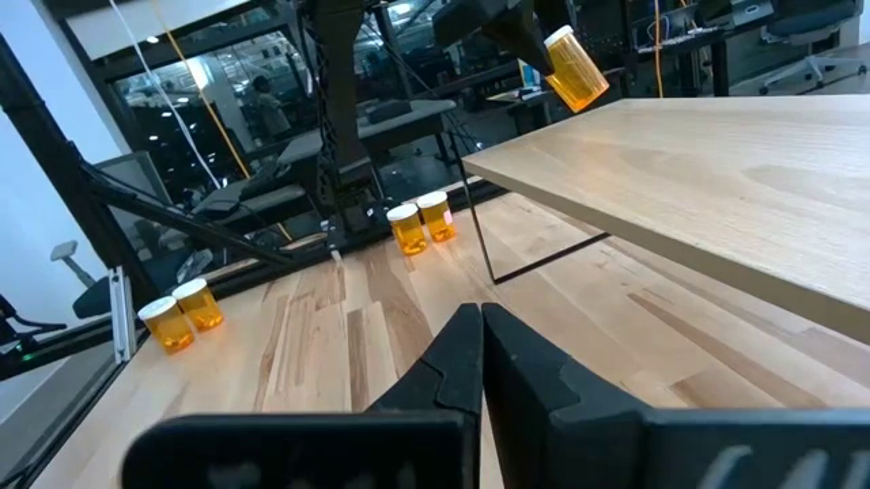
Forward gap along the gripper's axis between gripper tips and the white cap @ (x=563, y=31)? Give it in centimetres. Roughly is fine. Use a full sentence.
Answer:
The gripper's remaining advance to be level with the white cap @ (x=563, y=31) is 34 centimetres.
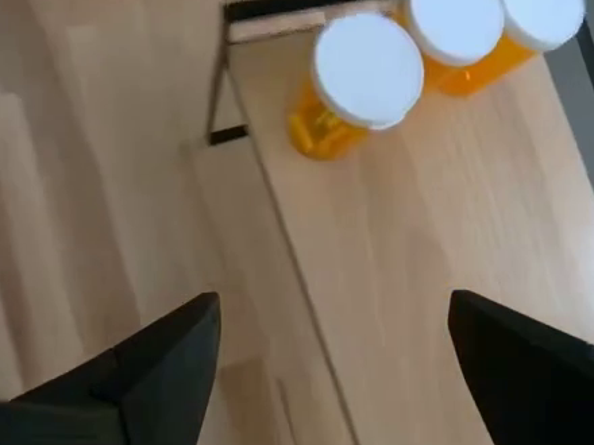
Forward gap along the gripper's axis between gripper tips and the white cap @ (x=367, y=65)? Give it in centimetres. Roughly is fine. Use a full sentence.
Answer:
The gripper's remaining advance to be level with the white cap @ (x=367, y=65) is 8 centimetres.
